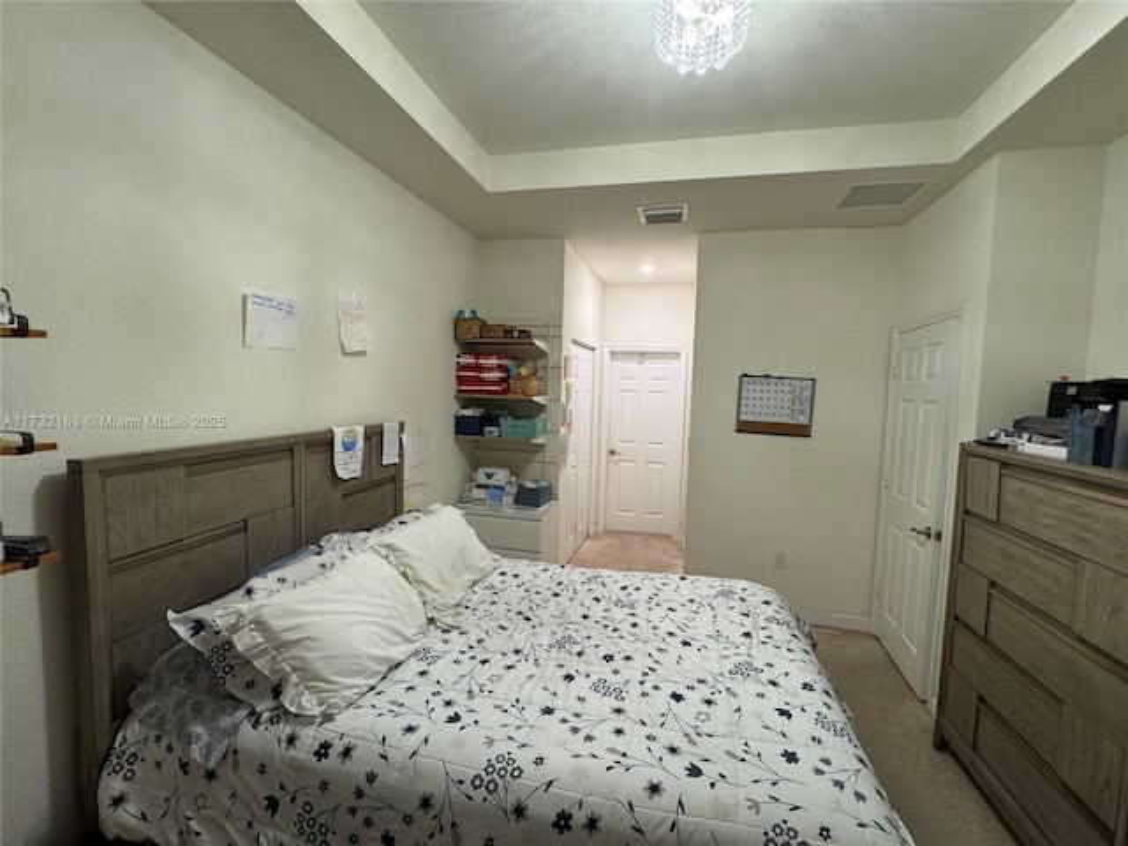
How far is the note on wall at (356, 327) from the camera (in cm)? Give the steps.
Endpoints: (347, 294), (358, 355)
Actual size ≈ 28.6 cm
Size in pixels = sqrt((358 - 347)^2 + (355 - 294)^2) = 62 px
Focal length ≈ 500 px
Distance from the camera = focal length * actual size / size in pixels = 500 * 28.6 / 62 = 230.6 cm
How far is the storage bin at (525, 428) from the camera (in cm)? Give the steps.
Endpoints: (499, 428), (546, 426)
Actual size ≈ 33.1 cm
Size in pixels = sqrt((546 - 499)^2 + (428 - 426)^2) = 47 px
Distance from the camera = focal length * actual size / size in pixels = 500 * 33.1 / 47 = 352.1 cm
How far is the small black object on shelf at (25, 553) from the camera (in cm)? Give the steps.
Endpoints: (3, 551), (51, 551)
Actual size ≈ 9.3 cm
Size in pixels = 51 - 3 = 48 px
Distance from the camera = focal length * actual size / size in pixels = 500 * 9.3 / 48 = 96.9 cm
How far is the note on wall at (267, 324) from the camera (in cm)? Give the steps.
Endpoints: (270, 293), (270, 349)
Actual size ≈ 20.7 cm
Size in pixels = 349 - 293 = 56 px
Distance from the camera = focal length * actual size / size in pixels = 500 * 20.7 / 56 = 184.8 cm
